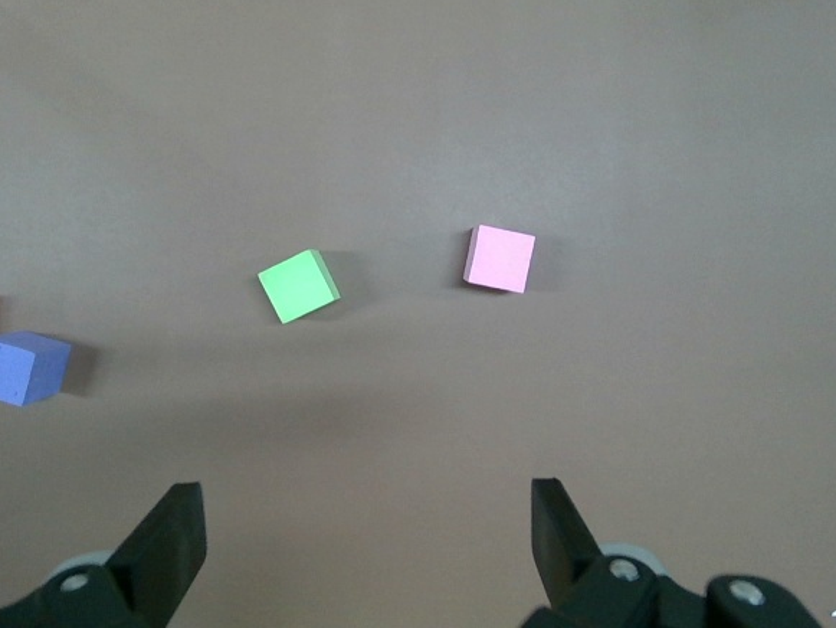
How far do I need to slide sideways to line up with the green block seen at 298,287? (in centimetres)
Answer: Left: 9.7 centimeters
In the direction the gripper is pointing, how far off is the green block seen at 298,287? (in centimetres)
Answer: 41.8 centimeters
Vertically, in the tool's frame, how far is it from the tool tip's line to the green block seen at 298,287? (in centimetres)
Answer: Up: 0.9 centimeters
